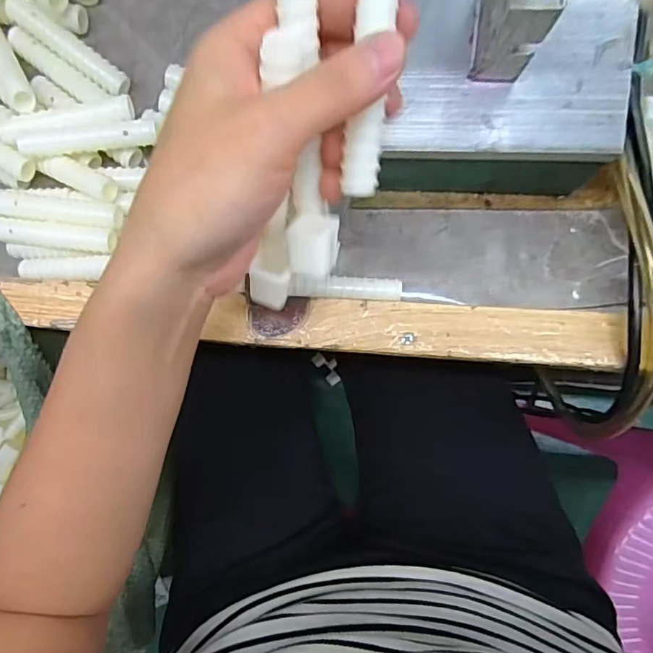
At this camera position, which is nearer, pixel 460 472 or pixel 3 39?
pixel 3 39

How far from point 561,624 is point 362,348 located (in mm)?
244

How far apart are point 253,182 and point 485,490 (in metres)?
0.352

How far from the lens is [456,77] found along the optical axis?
271mm

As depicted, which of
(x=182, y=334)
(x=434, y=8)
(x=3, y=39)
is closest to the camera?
(x=182, y=334)

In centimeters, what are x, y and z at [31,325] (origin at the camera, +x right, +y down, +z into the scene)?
(-17.8, -0.1, 27.8)

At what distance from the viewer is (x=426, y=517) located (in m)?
0.432

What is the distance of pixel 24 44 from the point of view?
1.012ft

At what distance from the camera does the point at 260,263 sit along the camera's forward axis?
237mm

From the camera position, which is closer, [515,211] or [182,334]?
[182,334]

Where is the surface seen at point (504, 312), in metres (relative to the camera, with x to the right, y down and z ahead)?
(0.090, -0.004, 0.283)

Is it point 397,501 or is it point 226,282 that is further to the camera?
point 397,501

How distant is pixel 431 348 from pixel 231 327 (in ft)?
0.360

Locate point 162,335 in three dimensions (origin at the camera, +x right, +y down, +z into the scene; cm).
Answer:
(-6.8, 0.4, 19.8)

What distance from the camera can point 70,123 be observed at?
28.6 centimetres

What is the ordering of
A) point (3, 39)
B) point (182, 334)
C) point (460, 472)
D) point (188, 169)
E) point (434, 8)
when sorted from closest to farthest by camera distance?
point (188, 169) → point (182, 334) → point (434, 8) → point (3, 39) → point (460, 472)

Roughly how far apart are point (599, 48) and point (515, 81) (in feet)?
0.124

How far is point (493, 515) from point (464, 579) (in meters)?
0.065

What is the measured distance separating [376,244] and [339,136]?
10.4 cm

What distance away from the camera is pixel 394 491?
44.9 centimetres

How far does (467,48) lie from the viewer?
10.74 inches

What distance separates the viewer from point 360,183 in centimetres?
21.5

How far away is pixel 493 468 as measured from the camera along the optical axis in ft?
1.421
